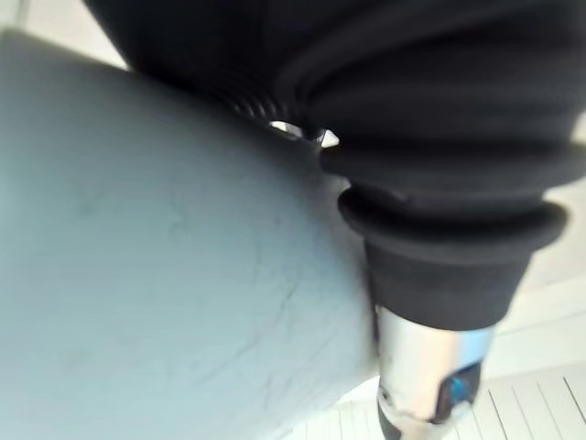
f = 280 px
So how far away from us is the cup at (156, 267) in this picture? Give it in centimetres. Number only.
5.4
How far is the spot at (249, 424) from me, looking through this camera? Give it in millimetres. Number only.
68
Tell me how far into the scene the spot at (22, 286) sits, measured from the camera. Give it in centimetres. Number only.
4.4
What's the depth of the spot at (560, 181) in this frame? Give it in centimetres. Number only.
5.5
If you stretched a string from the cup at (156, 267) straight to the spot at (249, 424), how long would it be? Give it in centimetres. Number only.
4.5
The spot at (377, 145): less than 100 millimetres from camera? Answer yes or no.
Yes.
